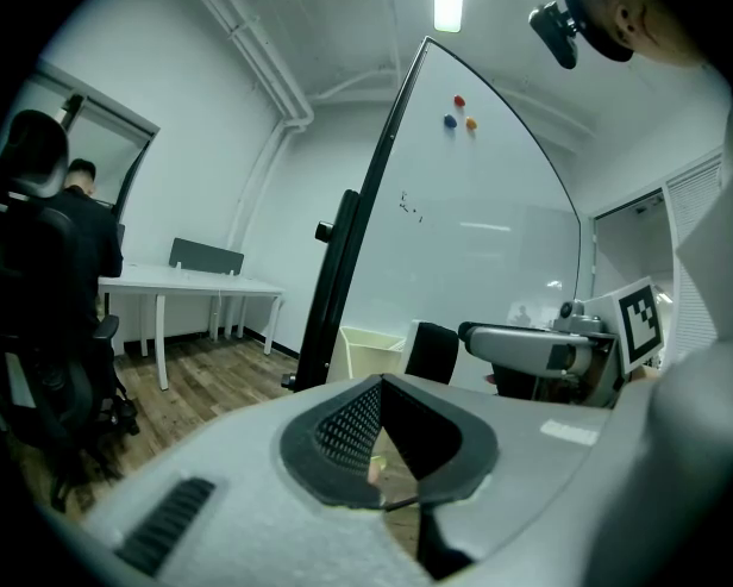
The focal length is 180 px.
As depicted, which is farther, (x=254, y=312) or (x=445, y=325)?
(x=254, y=312)

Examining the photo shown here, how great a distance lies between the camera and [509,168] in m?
0.31

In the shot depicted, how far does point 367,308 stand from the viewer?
0.788ft

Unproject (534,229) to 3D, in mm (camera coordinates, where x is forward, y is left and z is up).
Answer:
(369, -469, 178)

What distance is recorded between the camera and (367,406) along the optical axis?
8.6 cm

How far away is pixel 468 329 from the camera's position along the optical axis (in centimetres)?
13.3

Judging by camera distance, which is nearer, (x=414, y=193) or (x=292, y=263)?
(x=414, y=193)

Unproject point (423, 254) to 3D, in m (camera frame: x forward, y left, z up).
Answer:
(0.255, -0.084, 0.058)

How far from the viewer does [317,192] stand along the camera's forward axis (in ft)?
6.12

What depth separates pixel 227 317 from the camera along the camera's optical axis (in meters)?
1.88

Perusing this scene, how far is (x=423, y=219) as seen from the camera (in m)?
0.25

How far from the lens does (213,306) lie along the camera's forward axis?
171.2 centimetres

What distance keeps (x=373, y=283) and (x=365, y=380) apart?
0.15m

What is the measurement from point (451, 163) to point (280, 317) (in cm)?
214.4

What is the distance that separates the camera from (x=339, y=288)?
0.22m

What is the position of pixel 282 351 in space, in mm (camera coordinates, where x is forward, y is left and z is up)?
(1996, 999, -695)

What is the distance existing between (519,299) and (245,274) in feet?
8.43

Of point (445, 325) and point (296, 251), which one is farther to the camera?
point (296, 251)

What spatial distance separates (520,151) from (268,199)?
2501 mm

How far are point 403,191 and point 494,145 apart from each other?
1.030ft

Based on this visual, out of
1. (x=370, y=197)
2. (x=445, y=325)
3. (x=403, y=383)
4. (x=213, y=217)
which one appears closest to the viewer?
(x=403, y=383)

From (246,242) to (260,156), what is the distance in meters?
1.06

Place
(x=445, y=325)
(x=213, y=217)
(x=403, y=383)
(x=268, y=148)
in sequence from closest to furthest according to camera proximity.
(x=403, y=383)
(x=445, y=325)
(x=213, y=217)
(x=268, y=148)
